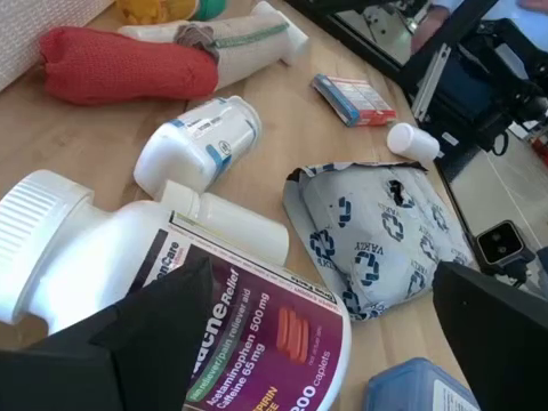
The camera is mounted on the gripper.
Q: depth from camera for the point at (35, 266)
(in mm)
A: 119
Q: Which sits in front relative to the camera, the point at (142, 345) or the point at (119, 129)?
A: point at (142, 345)
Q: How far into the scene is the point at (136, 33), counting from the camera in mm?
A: 285
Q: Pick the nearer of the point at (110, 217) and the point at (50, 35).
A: point at (110, 217)
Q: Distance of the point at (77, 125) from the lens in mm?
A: 236
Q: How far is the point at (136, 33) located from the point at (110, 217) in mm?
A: 207
